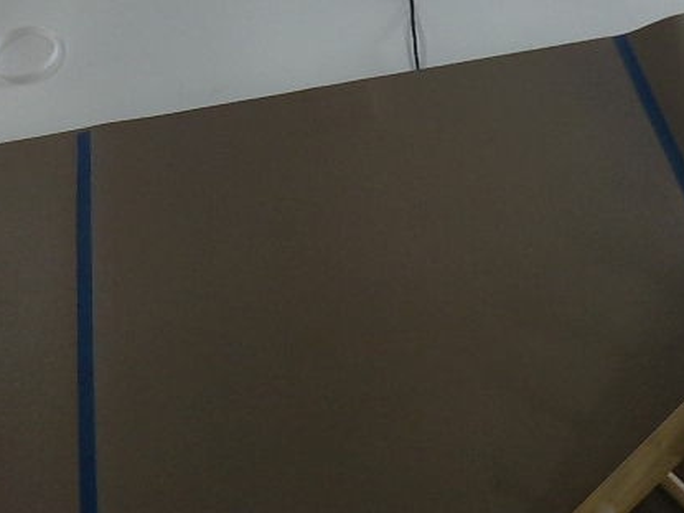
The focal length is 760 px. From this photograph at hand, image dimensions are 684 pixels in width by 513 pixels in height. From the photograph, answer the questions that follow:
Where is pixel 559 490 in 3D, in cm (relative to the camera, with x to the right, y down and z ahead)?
(12.1, 13.0, 42.1)

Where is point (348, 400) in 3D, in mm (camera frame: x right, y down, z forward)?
(4, 85, 458)

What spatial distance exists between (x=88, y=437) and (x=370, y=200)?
0.229 meters

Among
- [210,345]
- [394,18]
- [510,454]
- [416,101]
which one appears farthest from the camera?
[394,18]

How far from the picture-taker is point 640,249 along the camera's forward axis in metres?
0.479

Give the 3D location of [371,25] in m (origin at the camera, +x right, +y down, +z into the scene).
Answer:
(0.028, -0.217, 0.715)

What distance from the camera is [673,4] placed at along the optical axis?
27.18 inches

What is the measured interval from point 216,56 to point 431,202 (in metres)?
0.310

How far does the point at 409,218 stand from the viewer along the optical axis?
508 mm

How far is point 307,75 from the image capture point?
69.7 cm

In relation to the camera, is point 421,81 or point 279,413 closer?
point 279,413

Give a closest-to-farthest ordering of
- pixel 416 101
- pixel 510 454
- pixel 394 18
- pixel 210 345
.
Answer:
1. pixel 510 454
2. pixel 210 345
3. pixel 416 101
4. pixel 394 18

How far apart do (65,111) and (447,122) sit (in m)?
0.367

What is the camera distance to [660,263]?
1.553 ft

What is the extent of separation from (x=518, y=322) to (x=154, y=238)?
24.7cm

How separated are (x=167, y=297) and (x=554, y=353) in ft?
0.809

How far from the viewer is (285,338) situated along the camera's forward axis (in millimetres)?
480

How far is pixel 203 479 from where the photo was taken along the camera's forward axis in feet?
1.468

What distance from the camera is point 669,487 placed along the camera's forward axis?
410 millimetres

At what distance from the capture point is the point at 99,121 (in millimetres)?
696

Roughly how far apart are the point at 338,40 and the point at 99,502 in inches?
17.79

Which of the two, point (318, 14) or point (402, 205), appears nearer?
point (402, 205)

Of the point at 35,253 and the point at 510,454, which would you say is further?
the point at 35,253
